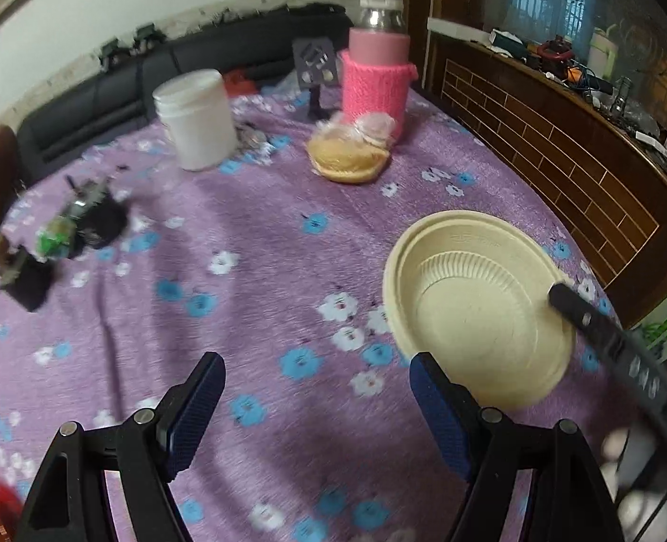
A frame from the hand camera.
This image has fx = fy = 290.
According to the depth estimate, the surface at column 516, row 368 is 6.7 inches from the camera.
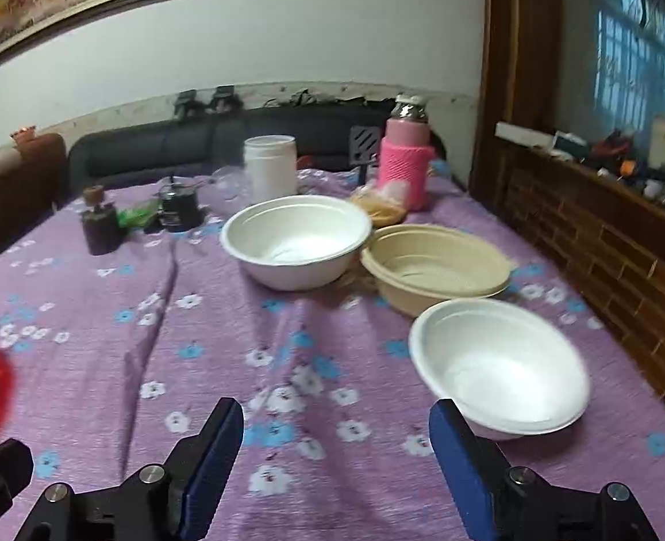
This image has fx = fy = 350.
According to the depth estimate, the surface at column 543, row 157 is 40.7 inches from the camera.
